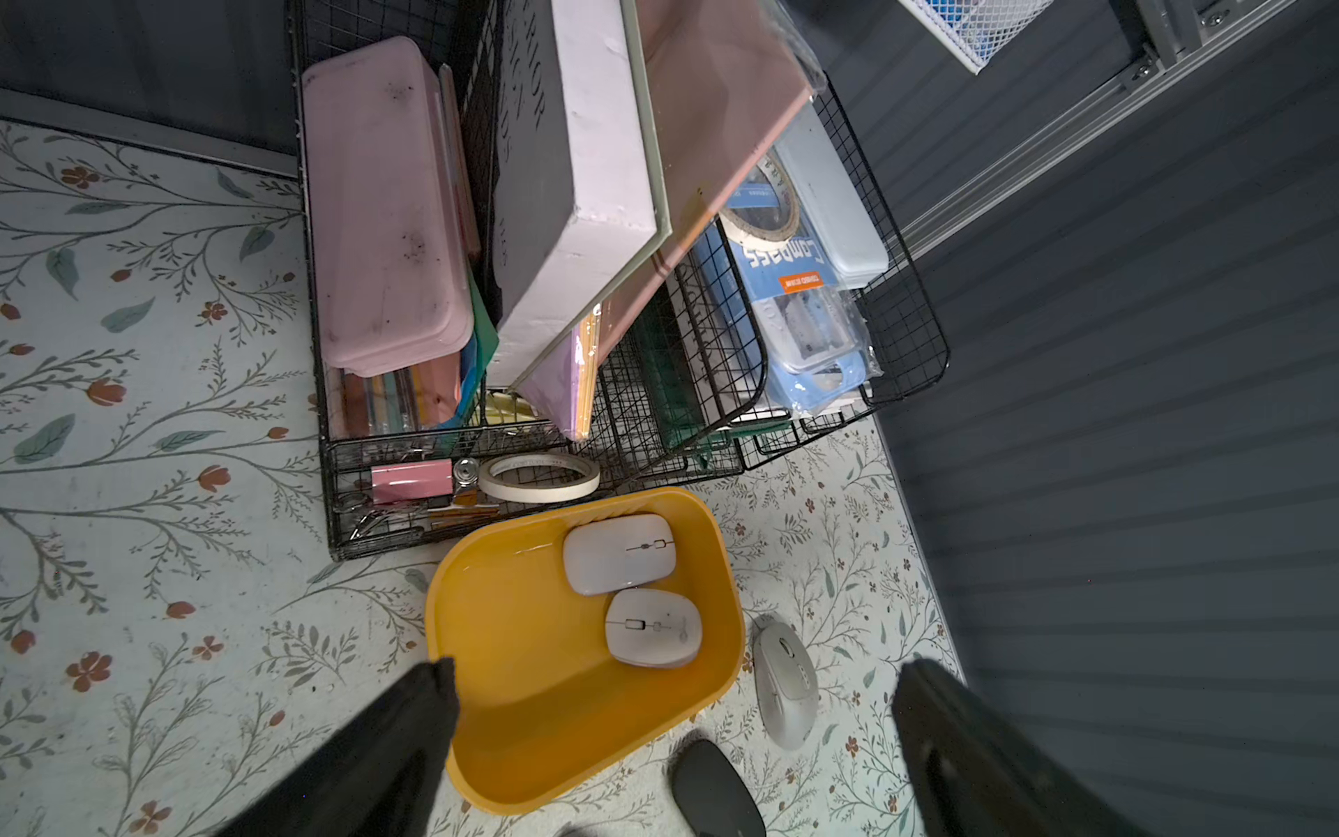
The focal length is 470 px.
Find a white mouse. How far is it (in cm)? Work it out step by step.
Pixel: (653, 620)
Endpoints: (605, 628), (701, 628)
Apparent size = 701 - 605 = 96 px
True size ≈ 8.2 cm
Depth = focal length · true size / apparent size = 470 · 8.2 / 96 = 40.1 cm
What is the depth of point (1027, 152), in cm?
59.6
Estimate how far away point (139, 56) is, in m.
0.320
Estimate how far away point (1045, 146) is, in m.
0.581
